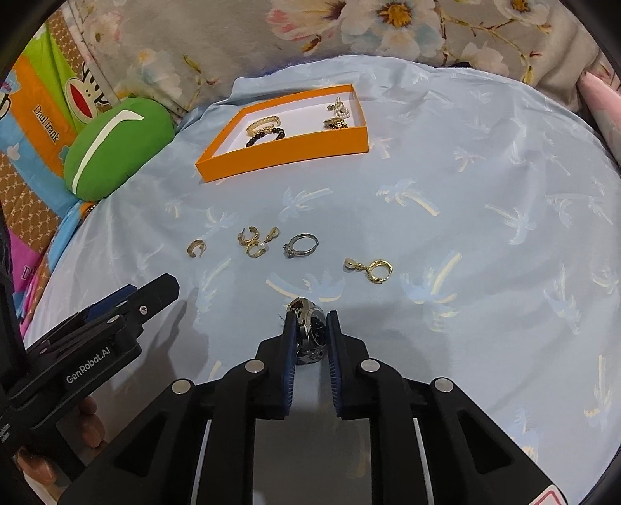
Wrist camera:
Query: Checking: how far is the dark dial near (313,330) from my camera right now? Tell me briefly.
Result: 12.1 centimeters.
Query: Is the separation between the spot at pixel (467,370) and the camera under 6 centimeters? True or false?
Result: False
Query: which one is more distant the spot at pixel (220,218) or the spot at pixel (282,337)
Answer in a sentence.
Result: The spot at pixel (220,218) is the farther one.
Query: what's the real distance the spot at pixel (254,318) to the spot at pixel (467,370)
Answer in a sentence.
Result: I get 12.9 centimeters.
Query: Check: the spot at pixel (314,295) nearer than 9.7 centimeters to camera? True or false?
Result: False
